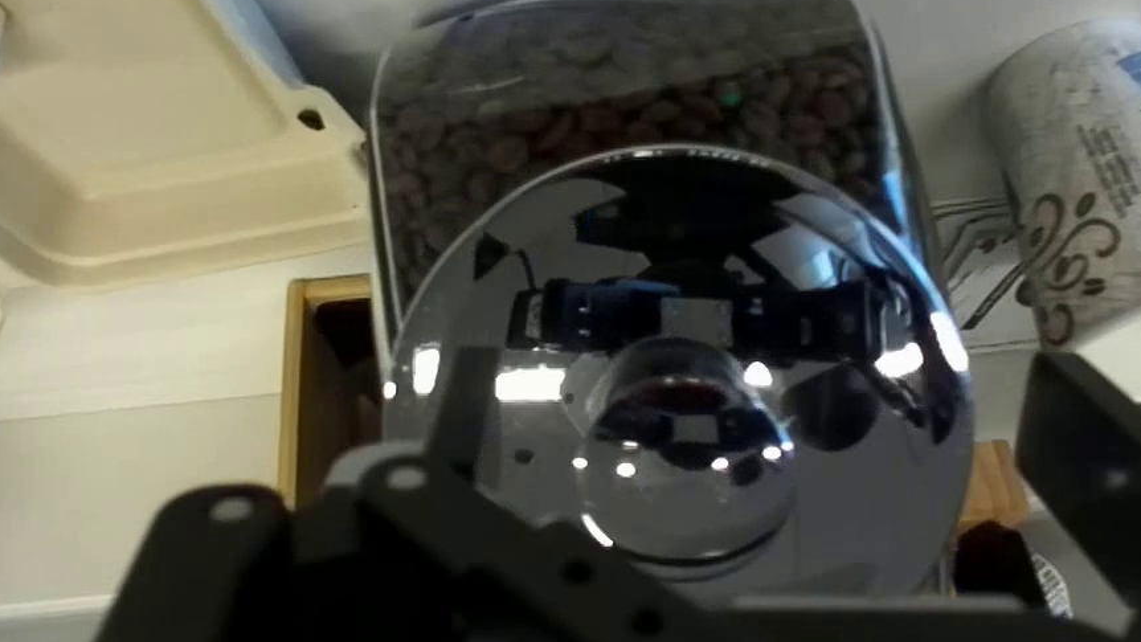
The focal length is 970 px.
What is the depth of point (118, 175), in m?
0.355
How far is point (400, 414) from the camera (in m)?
0.215
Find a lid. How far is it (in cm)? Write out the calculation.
Location: (682, 360)
Edge pixels: (448, 250), (966, 477)
Apparent size = √((966 - 448)² + (477 - 250)²) = 566 px
Actual size ≈ 12.2 cm
Depth = focal length × actual size / apparent size = 970 × 12.2 / 566 = 20.9 cm
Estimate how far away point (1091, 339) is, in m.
0.294
